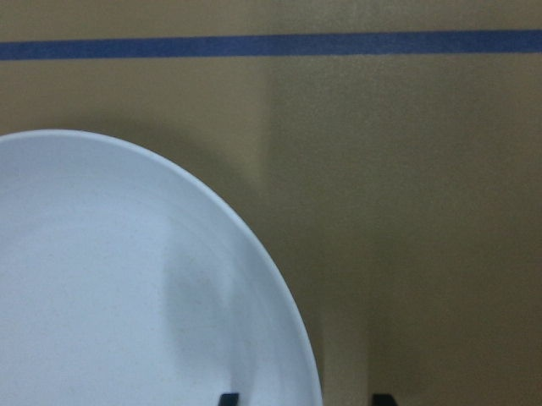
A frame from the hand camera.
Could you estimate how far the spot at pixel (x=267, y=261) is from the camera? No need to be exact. 14 centimeters
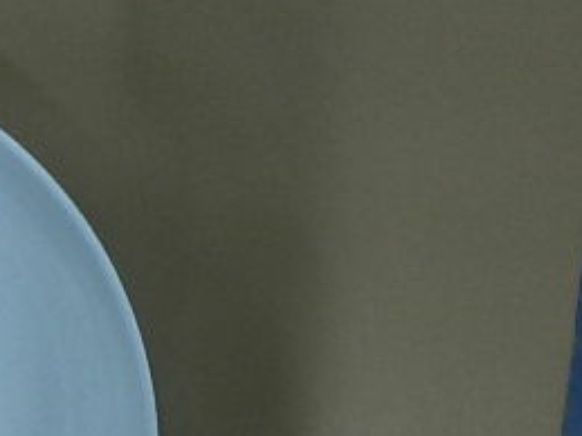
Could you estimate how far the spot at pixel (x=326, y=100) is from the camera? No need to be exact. 31 centimeters
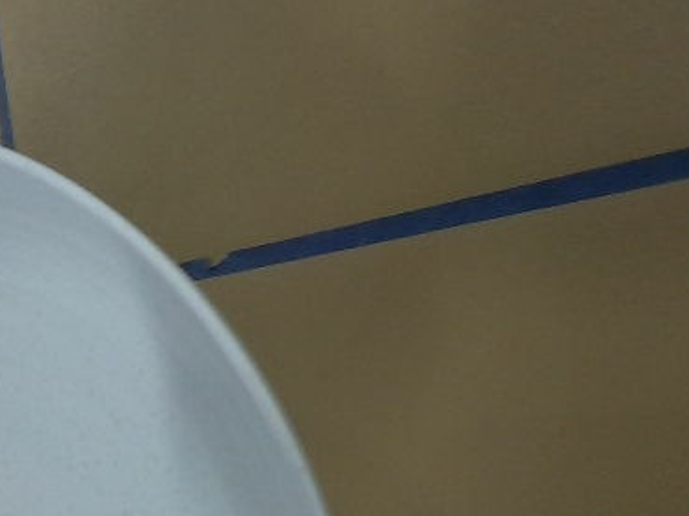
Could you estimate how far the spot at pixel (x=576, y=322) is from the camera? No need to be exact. 31 centimeters
